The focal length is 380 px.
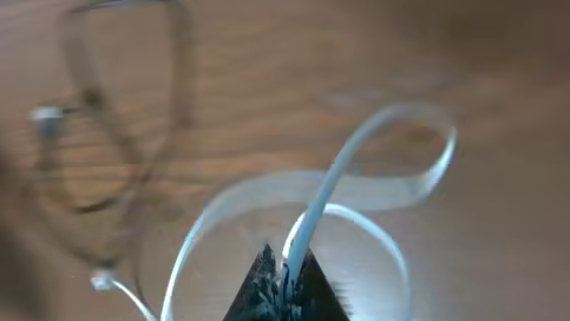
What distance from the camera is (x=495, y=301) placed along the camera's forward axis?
0.801 feet

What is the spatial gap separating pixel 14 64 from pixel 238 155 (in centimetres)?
26.2

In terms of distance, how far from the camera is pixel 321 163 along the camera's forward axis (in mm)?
277

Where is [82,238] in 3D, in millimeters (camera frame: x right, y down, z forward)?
(-184, 71, 343)

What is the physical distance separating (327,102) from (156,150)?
0.149 m

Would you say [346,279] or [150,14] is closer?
[346,279]

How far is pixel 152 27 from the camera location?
32.0cm

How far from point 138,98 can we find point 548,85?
0.301 meters

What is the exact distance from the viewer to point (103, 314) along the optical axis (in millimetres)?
337

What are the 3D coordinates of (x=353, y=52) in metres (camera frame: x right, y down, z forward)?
(0.048, -0.077, 0.270)

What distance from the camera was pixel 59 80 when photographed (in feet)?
1.155

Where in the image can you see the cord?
[369,149]

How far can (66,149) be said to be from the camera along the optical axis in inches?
13.74

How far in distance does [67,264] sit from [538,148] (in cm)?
38.7

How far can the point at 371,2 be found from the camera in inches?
10.46

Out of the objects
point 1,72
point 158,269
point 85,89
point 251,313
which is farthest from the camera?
point 1,72

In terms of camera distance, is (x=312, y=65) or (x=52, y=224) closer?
(x=312, y=65)

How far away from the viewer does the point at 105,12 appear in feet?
1.101
